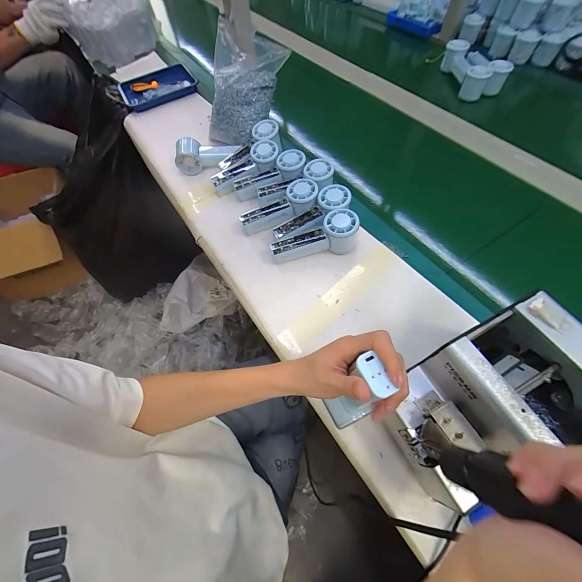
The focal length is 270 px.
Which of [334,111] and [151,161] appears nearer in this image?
[151,161]

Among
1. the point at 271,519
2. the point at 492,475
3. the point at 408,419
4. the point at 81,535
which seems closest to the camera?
the point at 492,475

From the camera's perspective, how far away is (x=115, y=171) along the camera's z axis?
80.0 centimetres

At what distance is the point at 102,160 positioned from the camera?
79.6 centimetres

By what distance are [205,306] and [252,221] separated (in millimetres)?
801

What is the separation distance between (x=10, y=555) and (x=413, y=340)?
429 mm

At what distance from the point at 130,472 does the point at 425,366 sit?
0.34 m

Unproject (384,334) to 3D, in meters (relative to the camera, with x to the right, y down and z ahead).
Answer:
(0.083, 0.038, 0.240)

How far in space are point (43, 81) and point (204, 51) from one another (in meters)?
1.44

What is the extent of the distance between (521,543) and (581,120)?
95.4cm

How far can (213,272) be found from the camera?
47.83 inches

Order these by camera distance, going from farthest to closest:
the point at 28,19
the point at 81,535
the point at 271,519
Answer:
the point at 28,19
the point at 271,519
the point at 81,535

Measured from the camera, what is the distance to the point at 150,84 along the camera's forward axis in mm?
759

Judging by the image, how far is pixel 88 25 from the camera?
76.9 cm

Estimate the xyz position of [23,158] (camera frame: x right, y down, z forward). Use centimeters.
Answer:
(-99.1, -49.2, 99.8)

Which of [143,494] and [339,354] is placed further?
[143,494]

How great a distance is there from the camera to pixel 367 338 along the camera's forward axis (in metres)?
0.25

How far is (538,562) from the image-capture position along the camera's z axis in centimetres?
10.7

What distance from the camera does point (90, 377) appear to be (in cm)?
30.4

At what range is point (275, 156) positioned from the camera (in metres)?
0.52

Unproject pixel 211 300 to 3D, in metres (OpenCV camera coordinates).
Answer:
(-0.356, 0.044, 1.212)

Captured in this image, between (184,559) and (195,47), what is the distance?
2.91 m
